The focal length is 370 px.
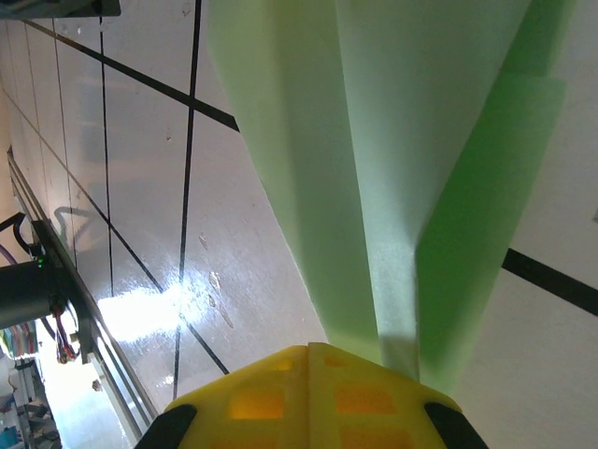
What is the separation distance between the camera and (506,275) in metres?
0.066

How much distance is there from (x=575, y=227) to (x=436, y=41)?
1.48 inches

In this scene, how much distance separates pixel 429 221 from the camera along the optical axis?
0.070 m

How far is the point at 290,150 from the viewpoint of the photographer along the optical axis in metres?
0.099

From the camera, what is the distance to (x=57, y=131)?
302 mm

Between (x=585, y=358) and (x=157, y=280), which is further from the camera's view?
(x=157, y=280)

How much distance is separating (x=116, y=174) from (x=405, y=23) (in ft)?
0.636

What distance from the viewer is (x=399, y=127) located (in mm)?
70

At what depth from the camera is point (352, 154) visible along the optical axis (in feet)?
0.271

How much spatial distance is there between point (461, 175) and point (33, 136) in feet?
1.496

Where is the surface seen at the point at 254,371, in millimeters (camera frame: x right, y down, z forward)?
(-9, 29, 75)

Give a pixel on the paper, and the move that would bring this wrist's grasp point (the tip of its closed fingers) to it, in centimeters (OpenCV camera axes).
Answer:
(374,141), offset (1.3, -5.2, -1.9)

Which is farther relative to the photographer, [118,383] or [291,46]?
[118,383]

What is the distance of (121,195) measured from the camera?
0.692ft

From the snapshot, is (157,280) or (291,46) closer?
(291,46)

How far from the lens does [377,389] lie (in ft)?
0.225

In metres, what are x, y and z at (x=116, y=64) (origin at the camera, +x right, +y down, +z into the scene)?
(-0.091, -0.082, 0.183)
